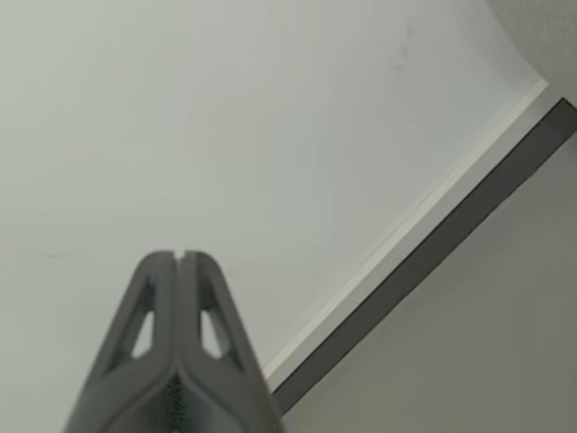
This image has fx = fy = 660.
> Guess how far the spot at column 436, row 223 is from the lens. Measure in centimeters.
71.9 centimeters
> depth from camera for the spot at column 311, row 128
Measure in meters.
0.635 meters
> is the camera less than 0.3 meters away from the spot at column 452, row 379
no
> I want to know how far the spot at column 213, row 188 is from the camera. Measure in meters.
0.646 meters
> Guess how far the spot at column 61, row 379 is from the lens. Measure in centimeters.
74.0 centimeters
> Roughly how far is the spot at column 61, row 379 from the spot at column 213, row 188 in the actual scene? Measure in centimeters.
30.6 centimeters
